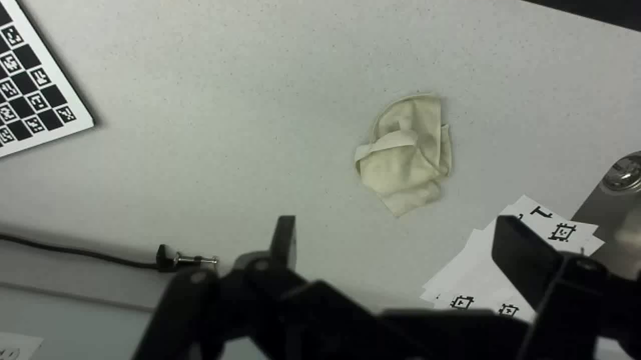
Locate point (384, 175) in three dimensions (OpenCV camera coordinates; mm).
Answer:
(96, -9, 561)

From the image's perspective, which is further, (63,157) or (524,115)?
(63,157)

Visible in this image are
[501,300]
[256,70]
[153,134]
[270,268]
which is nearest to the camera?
[270,268]

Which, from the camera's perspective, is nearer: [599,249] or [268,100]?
[268,100]

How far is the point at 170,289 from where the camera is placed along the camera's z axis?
10.3 centimetres

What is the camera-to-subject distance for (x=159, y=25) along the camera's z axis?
20.19 inches

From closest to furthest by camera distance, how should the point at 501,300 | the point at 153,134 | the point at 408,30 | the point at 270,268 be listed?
the point at 270,268 → the point at 408,30 → the point at 153,134 → the point at 501,300

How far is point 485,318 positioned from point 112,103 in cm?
63.1

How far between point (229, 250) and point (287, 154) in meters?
0.256

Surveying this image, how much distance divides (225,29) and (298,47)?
4.13 inches

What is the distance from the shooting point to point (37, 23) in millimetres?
517

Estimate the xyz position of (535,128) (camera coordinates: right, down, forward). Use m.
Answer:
(0.331, -0.083, 0.571)

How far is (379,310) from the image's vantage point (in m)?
0.815

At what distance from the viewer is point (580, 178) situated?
61.5cm

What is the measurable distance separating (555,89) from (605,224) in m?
0.304

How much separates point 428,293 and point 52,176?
0.757m

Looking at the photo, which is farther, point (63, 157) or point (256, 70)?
point (63, 157)

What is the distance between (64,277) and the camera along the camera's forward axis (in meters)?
0.706

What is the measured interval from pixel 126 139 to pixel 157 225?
0.185 m

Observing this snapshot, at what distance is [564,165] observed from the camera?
0.602m

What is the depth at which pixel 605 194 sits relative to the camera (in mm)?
633

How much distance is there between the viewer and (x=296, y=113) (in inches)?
22.70

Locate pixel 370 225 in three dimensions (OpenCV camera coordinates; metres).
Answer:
(0.091, 0.082, 0.688)
